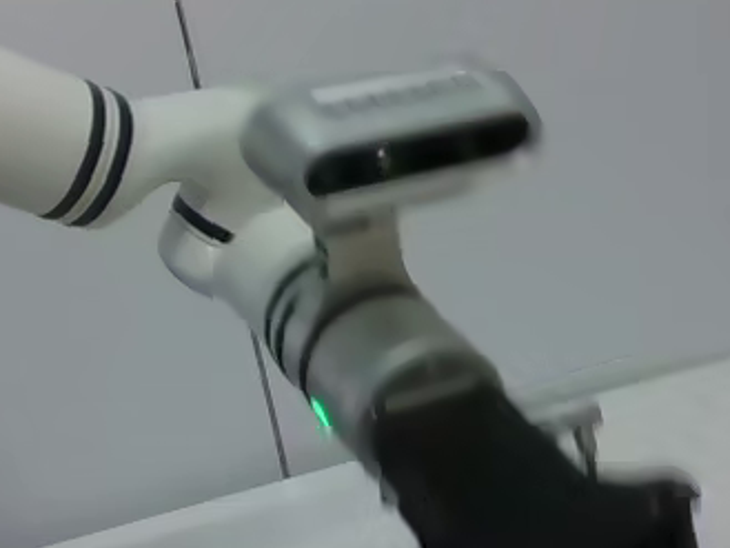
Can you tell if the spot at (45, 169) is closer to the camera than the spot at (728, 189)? yes
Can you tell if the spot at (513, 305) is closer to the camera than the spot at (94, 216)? no
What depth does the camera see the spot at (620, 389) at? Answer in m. about 0.973 metres
